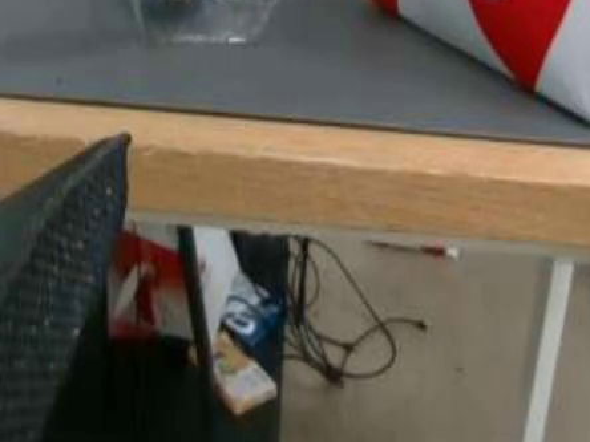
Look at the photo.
- Guess how far the surface at (326, 44) is from the lens.
1) 70cm
2) 155cm
3) 104cm
4) 47cm
- 4
- What's the camera depth reading for the surface at (378, 88)?
1) 40cm
2) 27cm
- 1
- Compare the depth of the surface at (492, 236) and the surface at (157, 40). Which is farther?
1) the surface at (157, 40)
2) the surface at (492, 236)
- 1
- Tell me which of the surface at (100, 382) and the surface at (91, 84) sits nearer to the lens.
1) the surface at (91, 84)
2) the surface at (100, 382)
- 1
- Tell me how far into the scene the surface at (350, 149) sits, measured from the camera.
1) 70cm
2) 33cm
3) 149cm
- 2
- Any idea how far the surface at (378, 88) is from the surface at (492, 236)?
1) 7cm
2) 11cm
- 2
